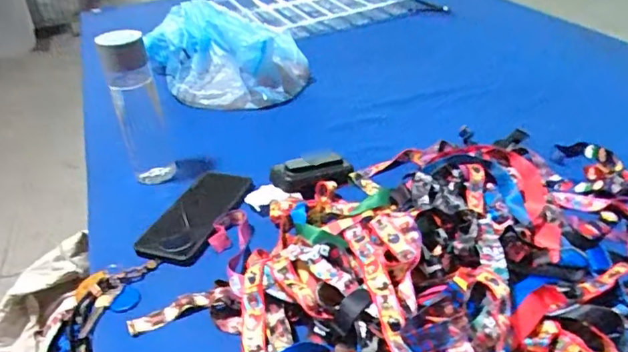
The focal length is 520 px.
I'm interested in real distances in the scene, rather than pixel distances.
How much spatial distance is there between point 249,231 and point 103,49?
10.89 inches

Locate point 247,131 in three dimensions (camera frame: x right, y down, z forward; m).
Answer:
(-0.124, -0.084, 0.966)

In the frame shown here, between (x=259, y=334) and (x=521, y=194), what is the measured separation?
0.348 meters

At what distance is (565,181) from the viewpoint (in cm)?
64.8

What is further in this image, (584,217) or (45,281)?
(45,281)

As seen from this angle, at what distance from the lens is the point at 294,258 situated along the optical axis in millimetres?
494

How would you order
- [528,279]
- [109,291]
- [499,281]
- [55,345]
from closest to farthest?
[499,281]
[528,279]
[109,291]
[55,345]

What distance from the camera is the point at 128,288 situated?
1.793 feet

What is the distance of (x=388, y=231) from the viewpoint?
522 millimetres

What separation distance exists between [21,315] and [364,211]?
0.804m

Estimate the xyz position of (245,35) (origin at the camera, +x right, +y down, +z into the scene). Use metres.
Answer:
(-0.116, -0.239, 0.878)

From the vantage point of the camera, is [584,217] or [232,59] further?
[232,59]

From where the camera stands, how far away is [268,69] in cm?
88.8

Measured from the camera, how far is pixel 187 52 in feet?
3.143

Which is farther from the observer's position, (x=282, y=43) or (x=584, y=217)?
(x=282, y=43)

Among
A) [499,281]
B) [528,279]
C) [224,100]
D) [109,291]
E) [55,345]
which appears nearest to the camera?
[499,281]

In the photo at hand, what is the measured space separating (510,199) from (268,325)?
31.9 cm

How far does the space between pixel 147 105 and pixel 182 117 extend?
6.8cm

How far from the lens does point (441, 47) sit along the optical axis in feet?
4.544

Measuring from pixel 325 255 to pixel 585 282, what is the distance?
23.9 cm

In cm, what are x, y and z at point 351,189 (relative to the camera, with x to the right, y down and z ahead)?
(4.9, 1.8, 67.5)

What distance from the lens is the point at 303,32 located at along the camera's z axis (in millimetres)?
1183

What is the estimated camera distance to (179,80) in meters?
0.957
